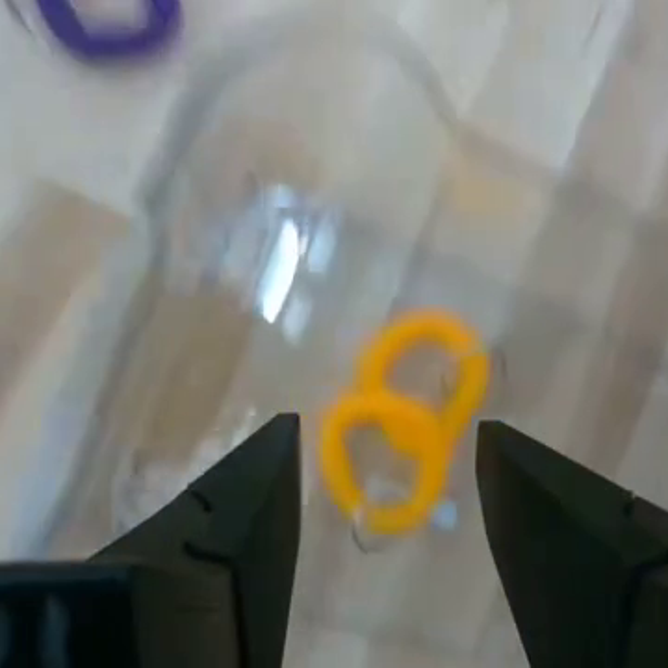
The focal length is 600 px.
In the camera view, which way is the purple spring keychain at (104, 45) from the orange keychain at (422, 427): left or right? Left
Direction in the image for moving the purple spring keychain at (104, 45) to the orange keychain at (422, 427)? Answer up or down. Down
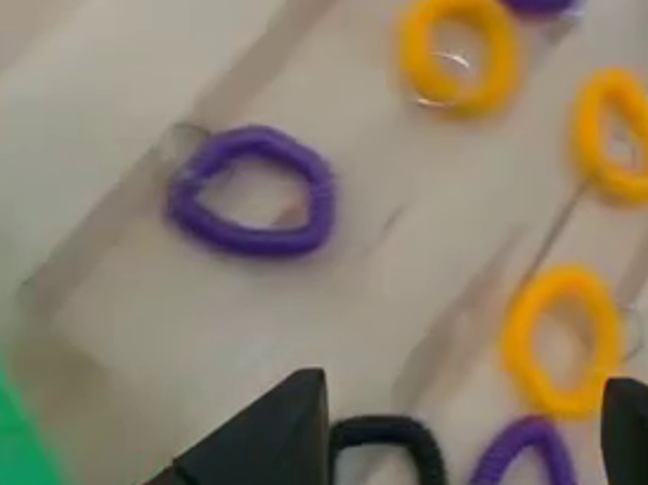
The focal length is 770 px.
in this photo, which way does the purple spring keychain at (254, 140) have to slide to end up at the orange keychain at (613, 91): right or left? Right
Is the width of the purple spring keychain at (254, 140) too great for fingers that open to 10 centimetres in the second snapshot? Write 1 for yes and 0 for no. 0
